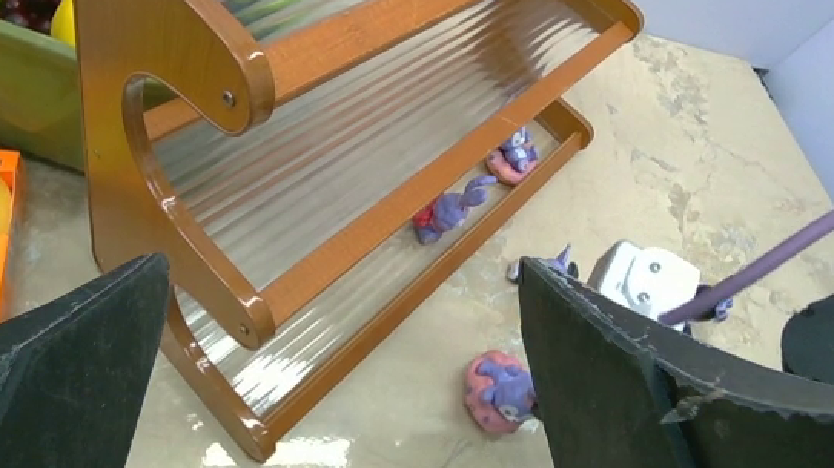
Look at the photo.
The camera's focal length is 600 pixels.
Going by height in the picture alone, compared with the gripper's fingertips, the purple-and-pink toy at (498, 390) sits lower.
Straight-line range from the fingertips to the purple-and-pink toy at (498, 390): 342 millimetres.
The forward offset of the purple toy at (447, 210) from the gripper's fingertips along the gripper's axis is 240 millimetres.
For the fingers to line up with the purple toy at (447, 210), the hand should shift 74 millimetres right.
